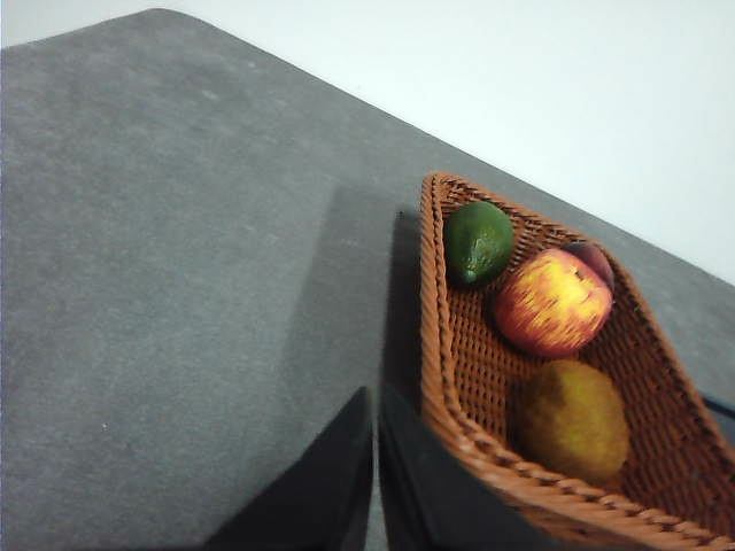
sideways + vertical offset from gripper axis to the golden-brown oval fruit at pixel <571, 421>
99 mm right and 93 mm down.

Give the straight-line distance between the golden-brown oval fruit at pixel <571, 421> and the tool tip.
182 mm.

